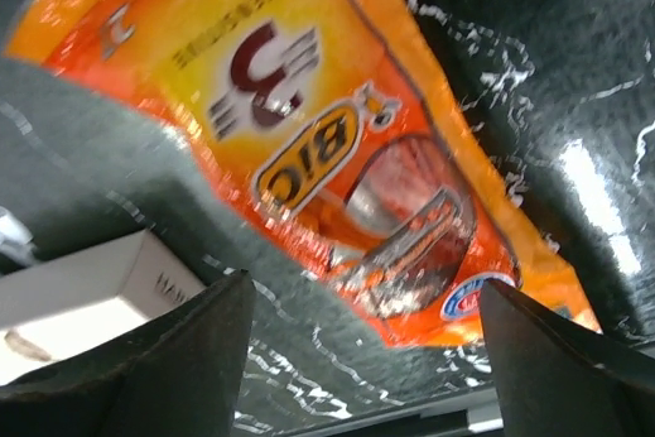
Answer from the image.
What is the remaining forward travel for the fingers to reach the orange pack, in metres? Number only. Answer: 0.012
Is the pointing axis of your fingers within 0.034 m of the orange pack? Write 1 for yes and 0 for no. Answer: 0
